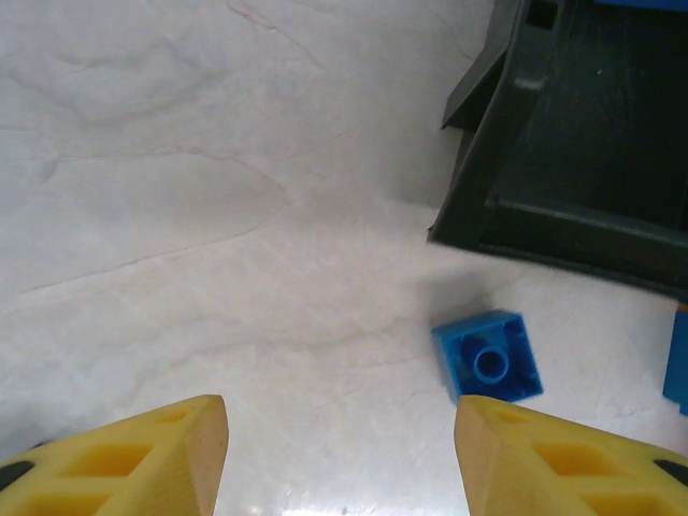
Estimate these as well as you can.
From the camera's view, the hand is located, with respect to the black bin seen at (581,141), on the left.
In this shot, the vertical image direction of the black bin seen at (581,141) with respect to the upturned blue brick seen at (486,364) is up.
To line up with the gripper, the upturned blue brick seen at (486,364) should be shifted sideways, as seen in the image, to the left.
